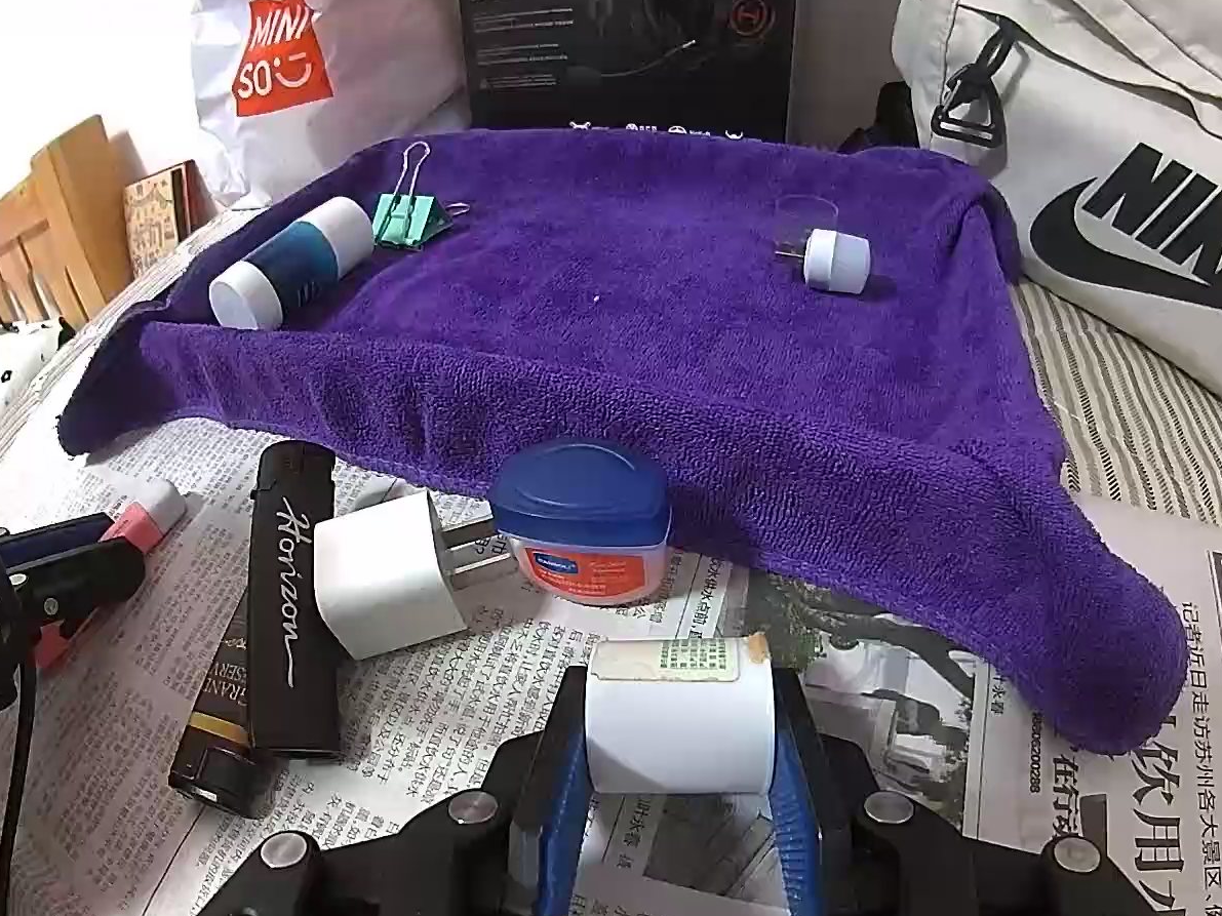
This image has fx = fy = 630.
> To set a sponge in the same half of the image as the black lighter, should the robot put it in the right or left half?
left
> If the small white bottle at (680, 732) and the white charger swapped places, on which side of the white charger would the small white bottle at (680, 732) then be in the image, right or left?
left
> To put the black lighter at the image centre by turning the camera, should the camera turn left or right?
left
> If a bug swapped left and right in a detector, which object would it wrongly call the right one, the small white bottle at (680, 732) or the white charger?
the white charger
